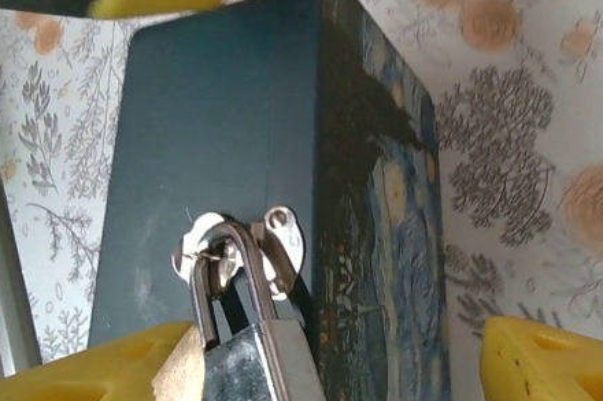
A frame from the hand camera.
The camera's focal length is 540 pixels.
Current distance from fingertips to the blue tin at (222, 127)?
7.9 centimetres

